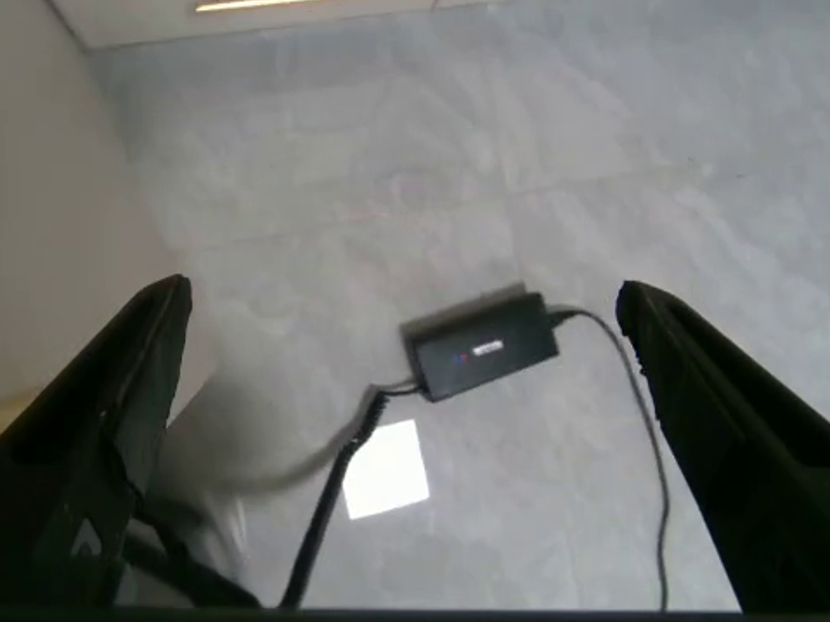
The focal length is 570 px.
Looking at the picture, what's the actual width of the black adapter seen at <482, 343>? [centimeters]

10.0 centimeters

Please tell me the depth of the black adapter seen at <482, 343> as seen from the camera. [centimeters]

77.5 centimeters

